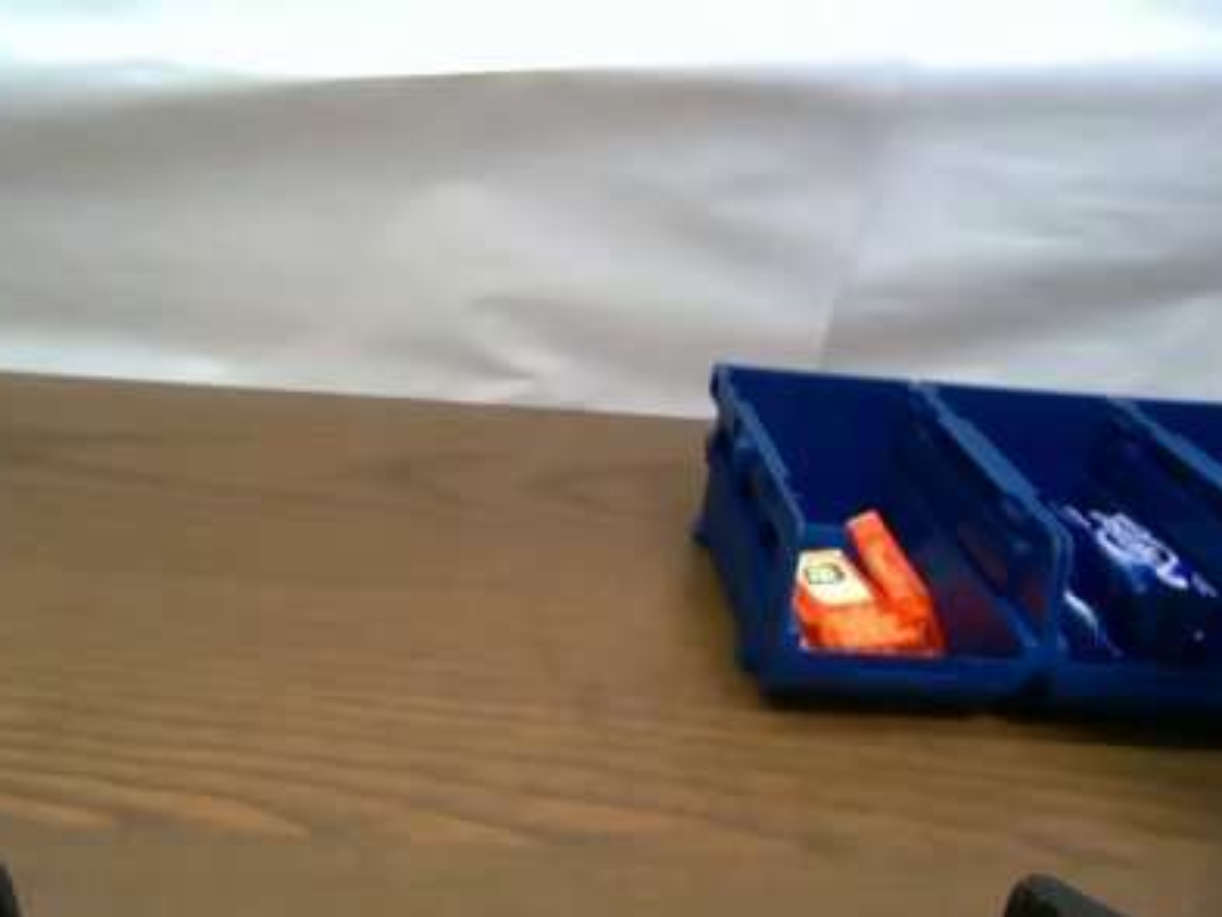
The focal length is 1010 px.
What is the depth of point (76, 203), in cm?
56.7
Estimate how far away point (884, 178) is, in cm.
54.6
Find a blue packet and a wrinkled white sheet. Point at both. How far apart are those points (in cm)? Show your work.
Blue packet: pixel (1142, 589), depth ≈ 40.1 cm
Wrinkled white sheet: pixel (492, 200), depth ≈ 55.9 cm
Gap in the image plane ≈ 33.5 cm
Depth gap = 55.9 - 40.1 = 15.8 cm
Total distance = √(gap in the image plane² + depth gap²) = √(33.5² + 15.8²) = 37.0 cm
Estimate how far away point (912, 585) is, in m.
0.412
